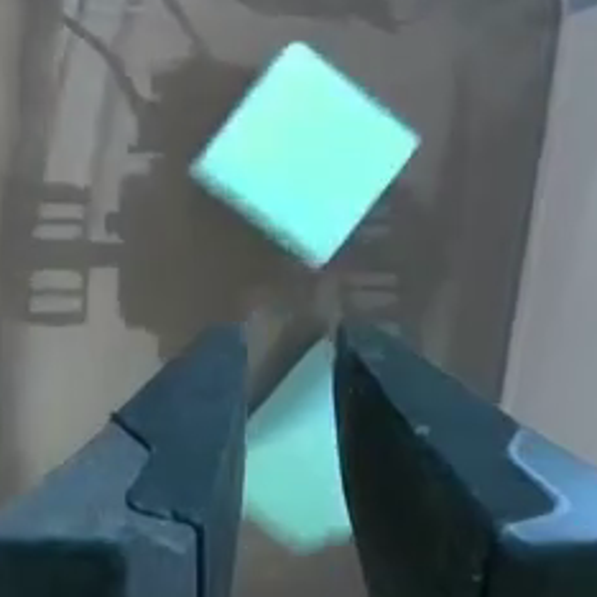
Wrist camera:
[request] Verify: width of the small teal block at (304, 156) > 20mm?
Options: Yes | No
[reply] Yes
